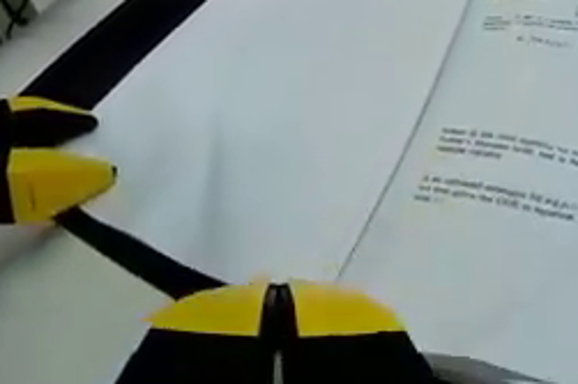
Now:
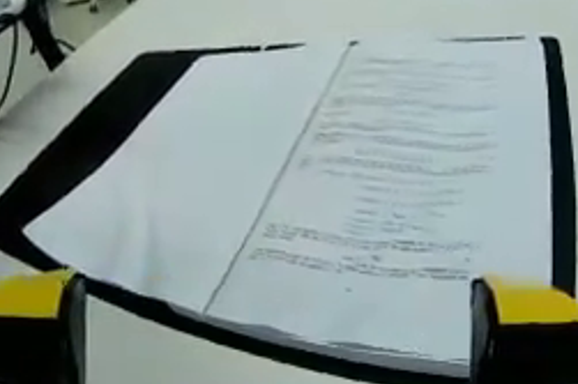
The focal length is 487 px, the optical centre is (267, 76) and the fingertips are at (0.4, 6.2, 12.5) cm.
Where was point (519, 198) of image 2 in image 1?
out of view
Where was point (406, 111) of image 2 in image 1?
out of view
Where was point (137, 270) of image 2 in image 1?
[183, 212]
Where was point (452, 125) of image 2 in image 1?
out of view
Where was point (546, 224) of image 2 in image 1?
out of view
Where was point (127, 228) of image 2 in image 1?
[176, 139]
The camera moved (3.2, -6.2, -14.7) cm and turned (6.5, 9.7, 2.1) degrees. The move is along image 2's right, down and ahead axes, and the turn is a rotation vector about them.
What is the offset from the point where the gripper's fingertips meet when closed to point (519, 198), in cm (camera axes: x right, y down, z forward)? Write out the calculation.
Match in image 1: out of view, so can't triangulate
Depth ≈ 25.3 cm
Right of the camera ≈ 14.8 cm
Down from the camera ≈ 7.2 cm
From the fingertips = (right, down, depth) − fingertips = (14.8, 7.2, 25.3) − (0.4, 6.2, 12.5) = (14.4, 1.0, 12.8) cm
Between the fingers? no
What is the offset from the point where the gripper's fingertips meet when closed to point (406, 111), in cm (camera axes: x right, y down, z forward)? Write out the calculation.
Match in image 1: out of view, so can't triangulate
Depth ≈ 35.5 cm
Right of the camera ≈ 10.4 cm
Down from the camera ≈ 2.6 cm
From the fingertips = (right, down, depth) − fingertips = (10.4, 2.6, 35.5) − (0.4, 6.2, 12.5) = (10.0, -3.6, 23.0) cm
Between the fingers? no
